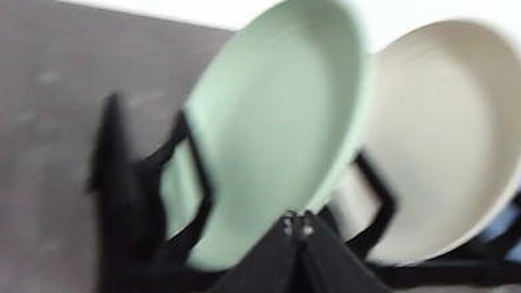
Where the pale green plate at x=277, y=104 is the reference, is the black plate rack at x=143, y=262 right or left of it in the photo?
left
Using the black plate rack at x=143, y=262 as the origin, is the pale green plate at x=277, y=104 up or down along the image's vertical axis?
up
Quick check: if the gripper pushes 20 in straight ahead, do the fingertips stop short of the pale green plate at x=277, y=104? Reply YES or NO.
NO
